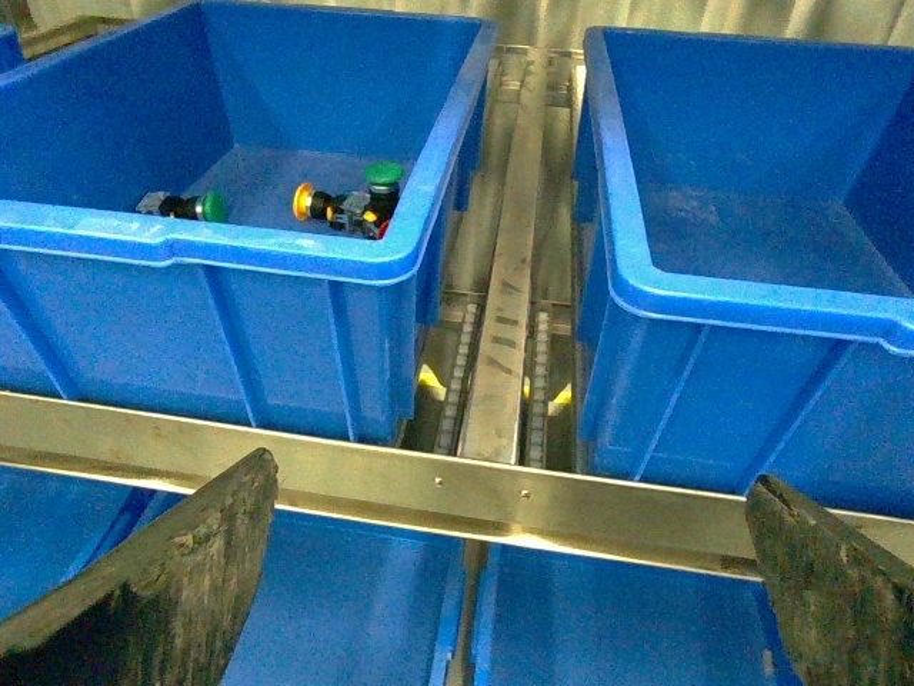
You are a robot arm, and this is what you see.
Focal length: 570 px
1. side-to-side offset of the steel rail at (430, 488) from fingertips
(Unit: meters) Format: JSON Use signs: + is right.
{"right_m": -0.025}
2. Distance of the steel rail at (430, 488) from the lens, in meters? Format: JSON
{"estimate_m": 0.355}
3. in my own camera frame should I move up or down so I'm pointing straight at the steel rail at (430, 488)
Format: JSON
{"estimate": "down"}
